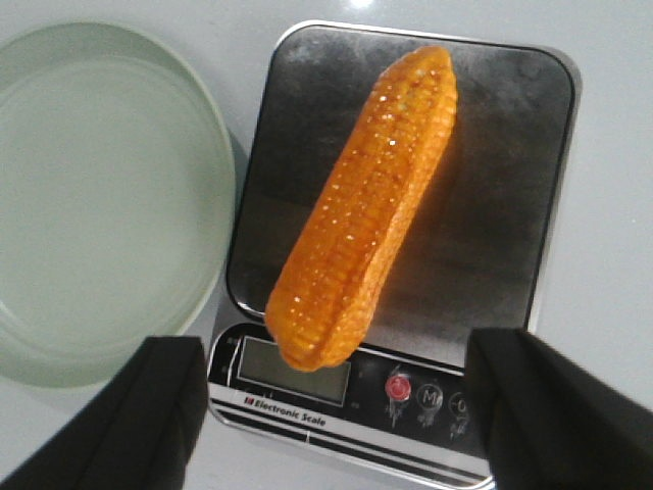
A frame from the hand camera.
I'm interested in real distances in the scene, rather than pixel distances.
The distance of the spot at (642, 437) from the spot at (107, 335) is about 27 cm.
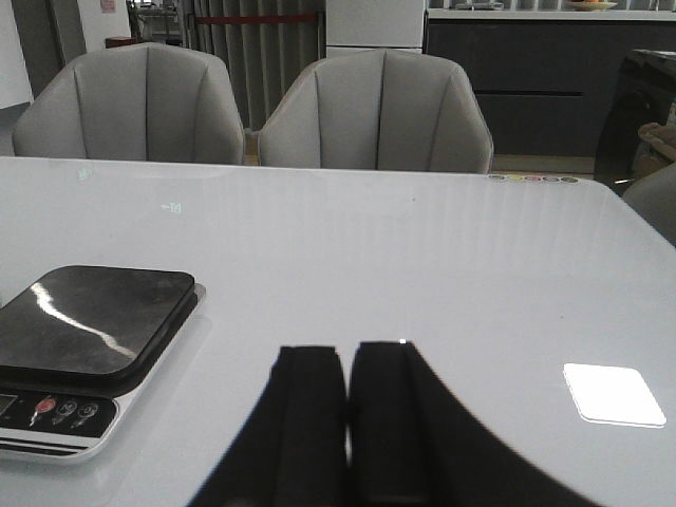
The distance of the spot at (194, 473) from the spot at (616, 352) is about 34 cm.
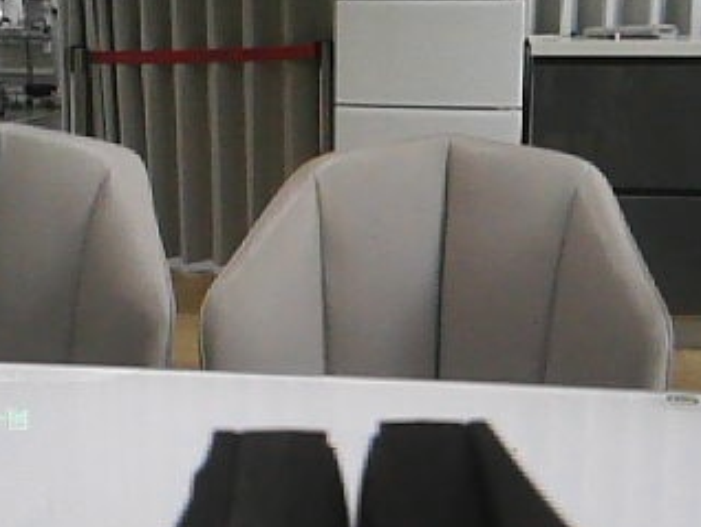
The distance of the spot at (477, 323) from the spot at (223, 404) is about 39 cm.
